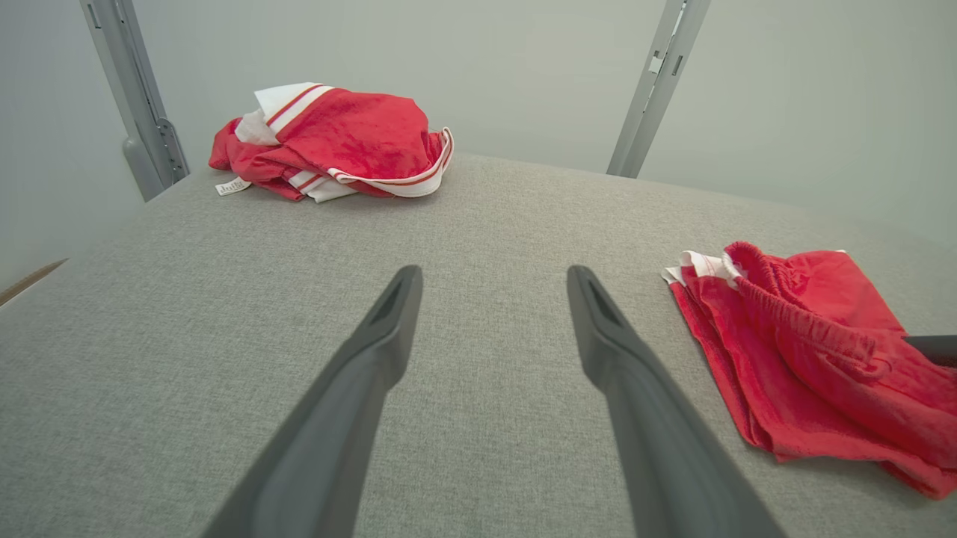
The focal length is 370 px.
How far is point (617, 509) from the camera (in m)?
0.18
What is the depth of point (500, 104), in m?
0.73
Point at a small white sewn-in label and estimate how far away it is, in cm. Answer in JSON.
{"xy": [230, 187], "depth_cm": 34.8}
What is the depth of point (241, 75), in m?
0.71
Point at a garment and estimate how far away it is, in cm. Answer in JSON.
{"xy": [330, 143], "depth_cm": 32.6}
